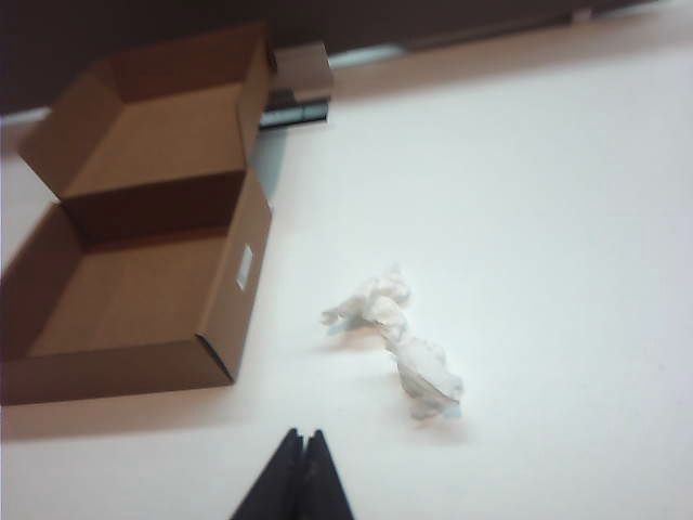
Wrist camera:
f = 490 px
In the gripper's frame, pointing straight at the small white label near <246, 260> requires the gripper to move down.
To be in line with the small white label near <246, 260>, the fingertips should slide 0.084m to the left.
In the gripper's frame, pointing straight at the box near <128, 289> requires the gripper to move down.
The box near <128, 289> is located 0.408m from the end effector's fingertips.
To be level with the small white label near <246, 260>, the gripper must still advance 0.280m.
